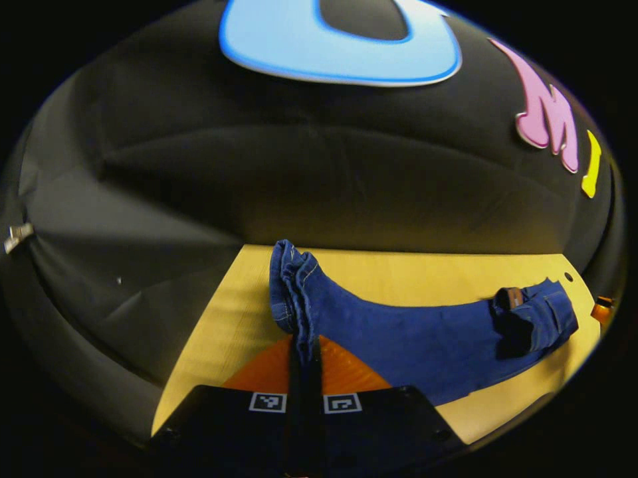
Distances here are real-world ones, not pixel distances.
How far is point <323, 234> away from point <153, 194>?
31.1 cm
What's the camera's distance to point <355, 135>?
21.7 cm
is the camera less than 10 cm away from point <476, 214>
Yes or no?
No
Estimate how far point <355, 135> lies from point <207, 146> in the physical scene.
18.8 cm
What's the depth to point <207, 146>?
22.4 cm
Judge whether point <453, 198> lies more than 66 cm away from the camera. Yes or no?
No
